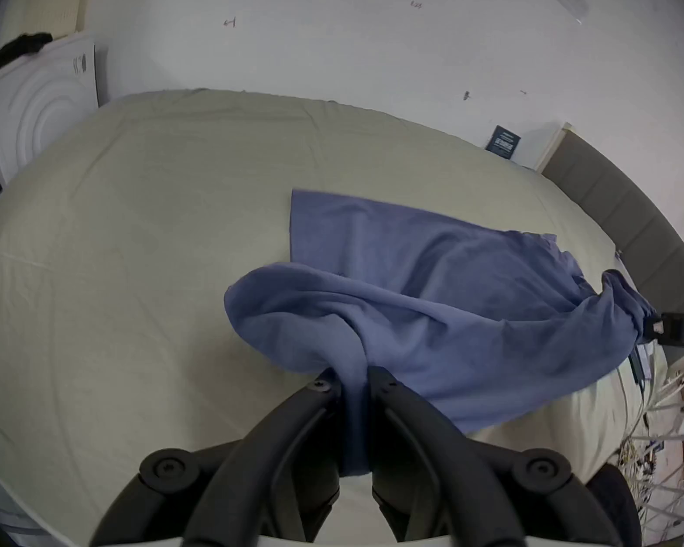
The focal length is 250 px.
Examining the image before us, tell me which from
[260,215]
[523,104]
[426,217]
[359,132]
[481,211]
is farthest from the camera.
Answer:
[523,104]

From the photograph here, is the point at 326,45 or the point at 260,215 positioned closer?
the point at 260,215

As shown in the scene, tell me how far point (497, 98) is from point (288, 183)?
1.075 m

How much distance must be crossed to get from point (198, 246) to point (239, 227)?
0.055 m

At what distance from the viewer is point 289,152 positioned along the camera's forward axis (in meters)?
0.417

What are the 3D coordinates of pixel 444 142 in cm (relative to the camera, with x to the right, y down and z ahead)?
(35.3, -45.5, 73.3)

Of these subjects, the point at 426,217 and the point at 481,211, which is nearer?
the point at 426,217

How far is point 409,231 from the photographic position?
316mm

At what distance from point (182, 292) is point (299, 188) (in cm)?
22.2

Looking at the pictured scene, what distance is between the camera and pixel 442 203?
42.5 cm

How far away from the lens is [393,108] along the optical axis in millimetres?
836

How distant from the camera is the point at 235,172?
34.5cm

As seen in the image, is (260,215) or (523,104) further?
(523,104)

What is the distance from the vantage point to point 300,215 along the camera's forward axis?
310 millimetres

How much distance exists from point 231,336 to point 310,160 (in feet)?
1.096

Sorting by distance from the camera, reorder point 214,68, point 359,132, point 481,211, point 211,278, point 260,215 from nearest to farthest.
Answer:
point 211,278 < point 260,215 < point 481,211 < point 359,132 < point 214,68

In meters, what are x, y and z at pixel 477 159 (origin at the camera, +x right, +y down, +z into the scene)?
(0.456, -0.384, 0.700)

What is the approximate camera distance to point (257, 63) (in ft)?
2.181

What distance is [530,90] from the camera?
701 millimetres

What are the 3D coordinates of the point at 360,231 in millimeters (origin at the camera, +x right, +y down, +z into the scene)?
(23, -51, 297)

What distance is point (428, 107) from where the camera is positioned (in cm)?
83.1

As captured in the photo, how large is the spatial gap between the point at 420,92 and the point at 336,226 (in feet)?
2.881

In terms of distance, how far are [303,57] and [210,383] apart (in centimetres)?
100.2
